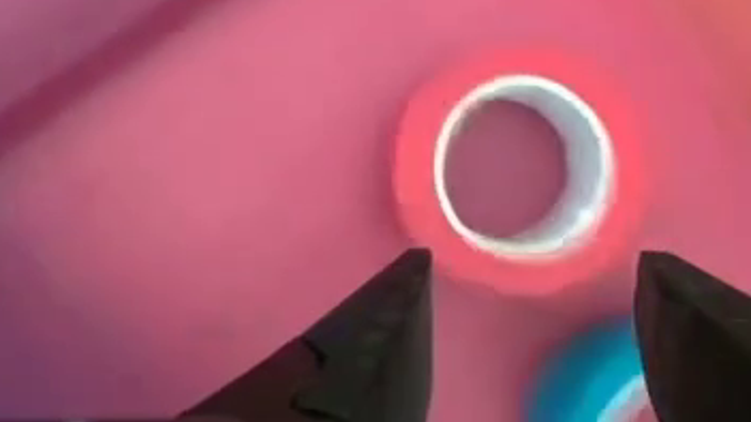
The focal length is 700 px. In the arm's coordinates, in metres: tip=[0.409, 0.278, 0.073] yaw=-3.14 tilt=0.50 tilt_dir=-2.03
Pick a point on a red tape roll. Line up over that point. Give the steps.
Red tape roll: at (510, 178)
Going straight down, the gripper lands at: (462, 256)
Gap right in the picture ~ 0.018 m
Gap up in the picture ~ 0.018 m
Picture right, in the arm's axes = (cos(yaw), sin(yaw)) = (cos(-3.14), sin(-3.14)) = (-1.000, -0.002)
Picture up, in the arm's axes = (-sin(yaw), cos(yaw)) = (0.002, -1.000)
Move = gap right * picture right + gap up * picture up = 0.018 * (-1.000, -0.002) + 0.018 * (0.002, -1.000) = (-0.018, -0.018) m
New position = tip + move = (0.409, 0.278) + (-0.018, -0.018) = (0.391, 0.260) m
Distance to move = sqrt((-0.018)**2 + (-0.018)**2) = 0.025 m
Lined up before moving (within 0.02 m)? 0.025 >= 0.02, so no
